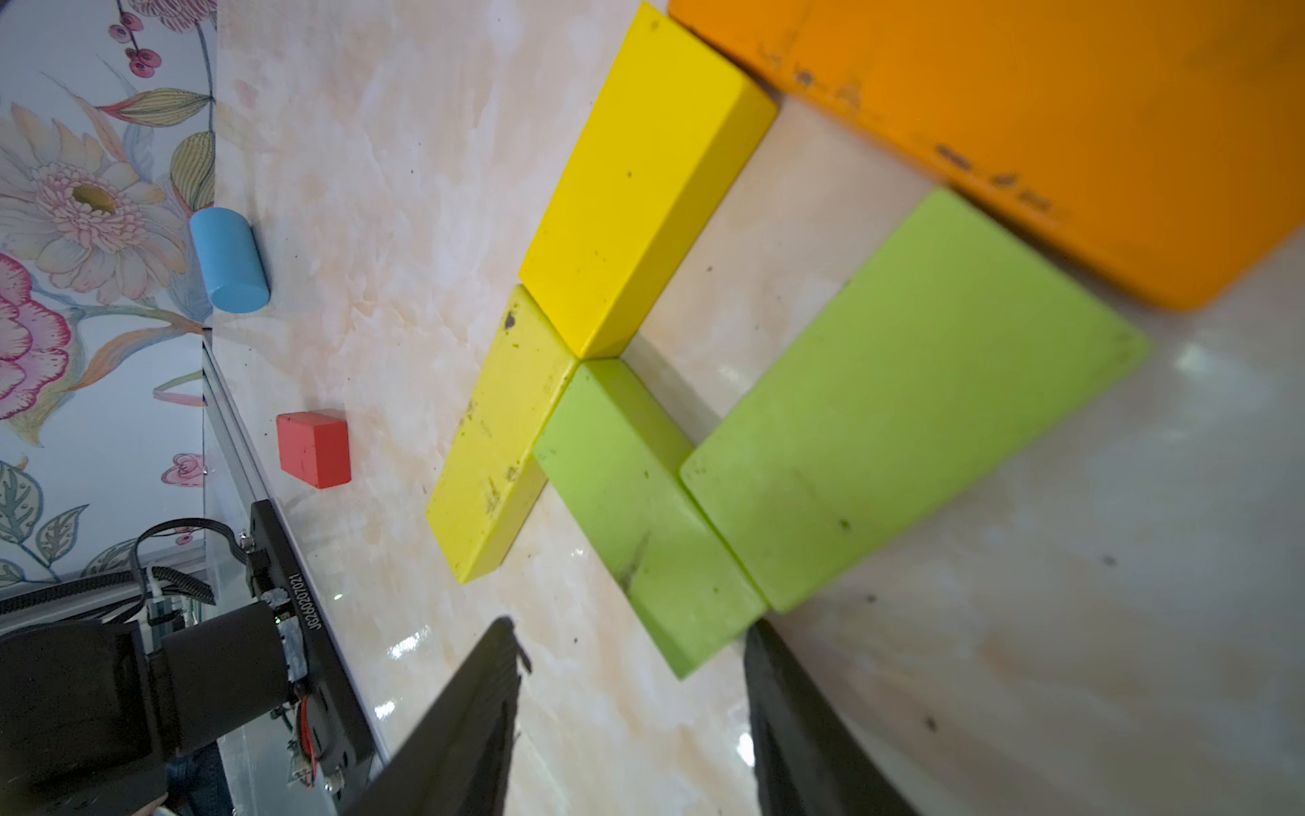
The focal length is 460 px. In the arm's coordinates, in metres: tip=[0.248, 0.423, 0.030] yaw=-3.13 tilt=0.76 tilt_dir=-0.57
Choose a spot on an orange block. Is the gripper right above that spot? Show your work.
Orange block: pixel (1112, 120)
Going straight down, the gripper lands at: (649, 648)
Offset right in the picture ≈ 0.064 m
Offset up in the picture ≈ 0.083 m
Picture right, in the arm's axes = (cos(yaw), sin(yaw)) = (cos(-3.13), sin(-3.13)) = (-1.000, -0.012)
Picture up, in the arm's axes = (-sin(yaw), cos(yaw)) = (0.012, -1.000)
Move = offset right · picture right + offset up · picture up = 0.064 · (-1.000, -0.012) + 0.083 · (0.012, -1.000) = (-0.063, -0.084) m
Goal = tip + move = (0.248, 0.423) + (-0.063, -0.084) = (0.185, 0.339) m
Length of the move = √((-0.063)² + (-0.084)²) = 0.105 m
Lined up (within 0.02 m)? 0.105 ≥ 0.02, so no
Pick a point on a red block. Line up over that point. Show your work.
Red block: pixel (310, 434)
Going straight down, the gripper lands at: (649, 648)
Offset right in the picture ≈ -0.208 m
Offset up in the picture ≈ 0.022 m
Picture right, in the arm's axes = (cos(yaw), sin(yaw)) = (cos(-3.13), sin(-3.13)) = (-1.000, -0.012)
Picture up, in the arm's axes = (-sin(yaw), cos(yaw)) = (0.012, -1.000)
Move = offset right · picture right + offset up · picture up = -0.208 · (-1.000, -0.012) + 0.022 · (0.012, -1.000) = (0.208, -0.020) m
Goal = tip + move = (0.248, 0.423) + (0.208, -0.020) = (0.456, 0.403) m
Length of the move = √(0.208² + (-0.020)²) = 0.209 m
Lined up to begin with (within 0.02 m)? 0.209 ≥ 0.02, so no
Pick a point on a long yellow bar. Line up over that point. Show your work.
Long yellow bar: pixel (682, 114)
Going straight down, the gripper lands at: (649, 648)
Offset right in the picture ≈ 0.008 m
Offset up in the picture ≈ 0.099 m
Picture right, in the arm's axes = (cos(yaw), sin(yaw)) = (cos(-3.13), sin(-3.13)) = (-1.000, -0.012)
Picture up, in the arm's axes = (-sin(yaw), cos(yaw)) = (0.012, -1.000)
Move = offset right · picture right + offset up · picture up = 0.008 · (-1.000, -0.012) + 0.099 · (0.012, -1.000) = (-0.007, -0.099) m
Goal = tip + move = (0.248, 0.423) + (-0.007, -0.099) = (0.241, 0.324) m
Length of the move = √((-0.007)² + (-0.099)²) = 0.099 m
Lined up to begin with (within 0.02 m)? 0.099 ≥ 0.02, so no
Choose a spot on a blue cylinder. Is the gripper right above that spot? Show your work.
Blue cylinder: pixel (219, 228)
Going straight down, the gripper lands at: (649, 648)
Offset right in the picture ≈ -0.326 m
Offset up in the picture ≈ 0.131 m
Picture right, in the arm's axes = (cos(yaw), sin(yaw)) = (cos(-3.13), sin(-3.13)) = (-1.000, -0.012)
Picture up, in the arm's axes = (-sin(yaw), cos(yaw)) = (0.012, -1.000)
Move = offset right · picture right + offset up · picture up = -0.326 · (-1.000, -0.012) + 0.131 · (0.012, -1.000) = (0.328, -0.127) m
Goal = tip + move = (0.248, 0.423) + (0.328, -0.127) = (0.576, 0.296) m
Length of the move = √(0.328² + (-0.127)²) = 0.352 m
Lined up (within 0.02 m)? 0.352 ≥ 0.02, so no
